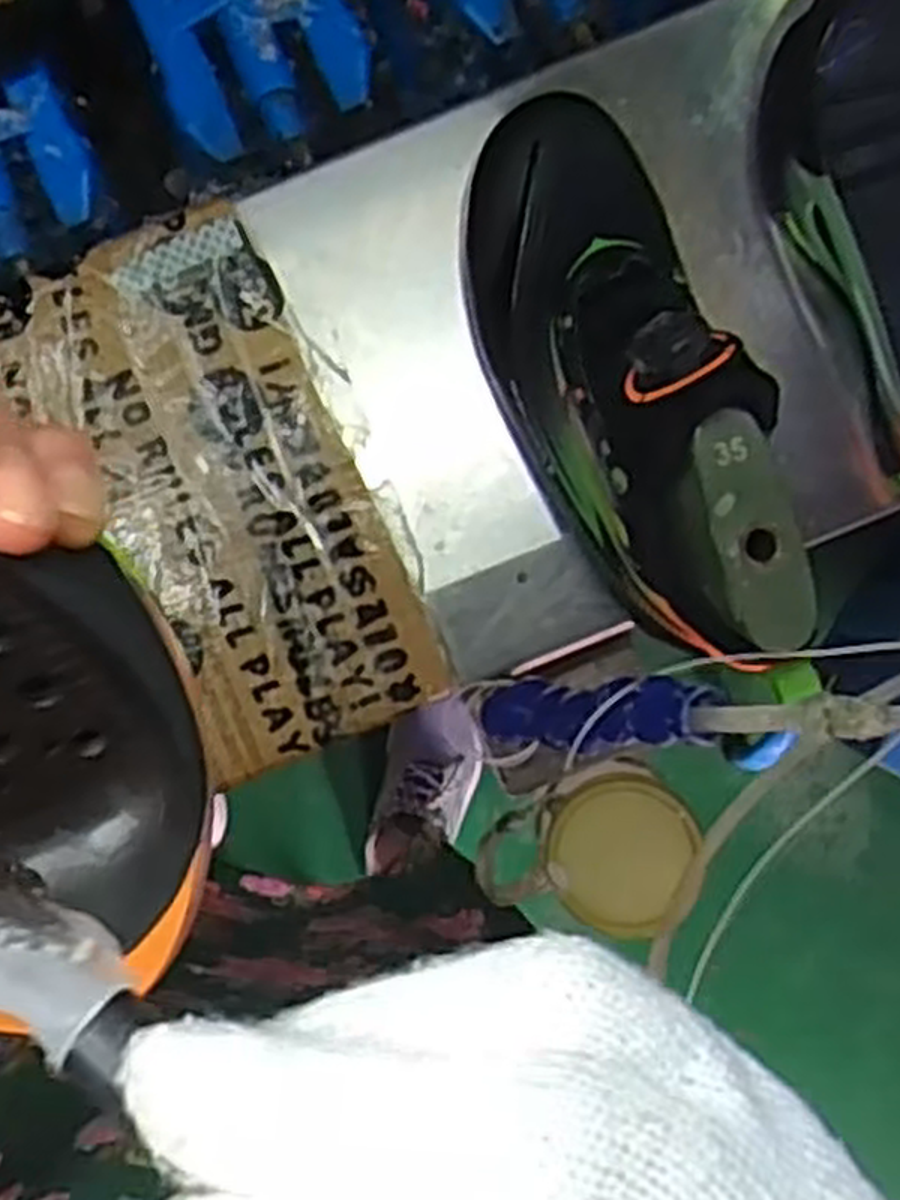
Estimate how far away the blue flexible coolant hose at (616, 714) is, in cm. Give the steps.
Edges: (479, 708), (723, 705)
Real span ≈ 9.3 cm
Span in pixels = √((723 − 479)² + (708 − 705)²) = 244 px
Focal length ≈ 1190 px
Depth = focal length × real span ÷ span in pixels = 1190 × 9.3 ÷ 244 = 45.4 cm
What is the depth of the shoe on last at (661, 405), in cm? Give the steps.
Edges: (486, 142), (801, 647)
Real span ≈ 23.3 cm
Span in pixels = √((801 − 486)² + (647 − 142)²) = 595 px
Depth = focal length × real span ÷ span in pixels = 1190 × 23.3 ÷ 595 = 46.6 cm
